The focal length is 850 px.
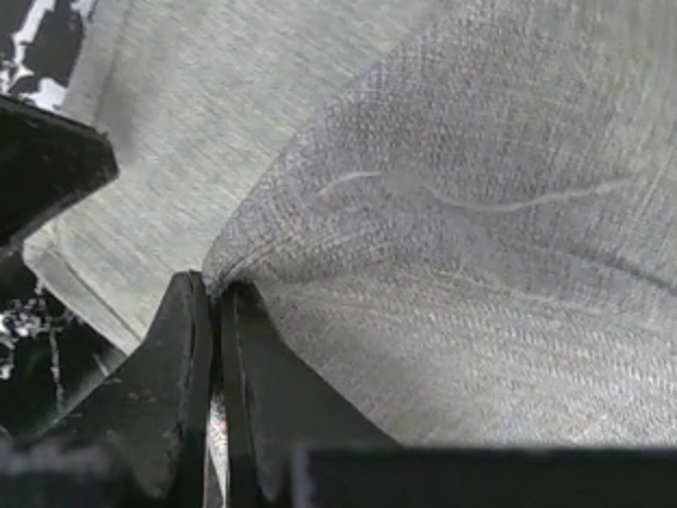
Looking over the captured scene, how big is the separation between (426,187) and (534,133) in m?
0.028

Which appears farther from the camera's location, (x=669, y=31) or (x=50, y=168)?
(x=50, y=168)

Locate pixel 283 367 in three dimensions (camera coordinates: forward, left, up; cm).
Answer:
(9.8, 0.7, -1.3)

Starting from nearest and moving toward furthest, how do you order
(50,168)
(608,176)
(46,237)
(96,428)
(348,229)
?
1. (96,428)
2. (348,229)
3. (608,176)
4. (50,168)
5. (46,237)

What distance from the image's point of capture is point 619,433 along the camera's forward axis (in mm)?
180

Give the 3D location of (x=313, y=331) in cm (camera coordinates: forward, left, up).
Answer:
(15.9, 0.5, -1.4)

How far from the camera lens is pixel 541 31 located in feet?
0.572

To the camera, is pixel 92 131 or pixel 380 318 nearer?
pixel 380 318

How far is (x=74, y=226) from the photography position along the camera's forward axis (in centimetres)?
27.7

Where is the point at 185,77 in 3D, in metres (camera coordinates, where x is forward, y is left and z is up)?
(0.237, 0.044, 0.051)

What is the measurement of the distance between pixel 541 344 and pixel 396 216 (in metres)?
0.043

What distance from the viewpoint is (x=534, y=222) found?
0.570 feet

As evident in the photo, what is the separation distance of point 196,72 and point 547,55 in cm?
10.2

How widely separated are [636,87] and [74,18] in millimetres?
167

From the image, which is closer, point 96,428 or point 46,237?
point 96,428

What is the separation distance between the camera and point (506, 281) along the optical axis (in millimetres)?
172

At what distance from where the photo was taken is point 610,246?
0.175 meters

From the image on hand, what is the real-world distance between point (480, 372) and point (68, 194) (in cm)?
12.2

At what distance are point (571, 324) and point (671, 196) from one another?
31 mm

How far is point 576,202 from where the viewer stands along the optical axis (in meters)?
0.175

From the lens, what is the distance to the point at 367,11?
0.663 ft

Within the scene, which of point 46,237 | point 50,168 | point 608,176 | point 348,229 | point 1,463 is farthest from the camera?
point 46,237

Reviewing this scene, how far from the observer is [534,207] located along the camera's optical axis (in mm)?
174
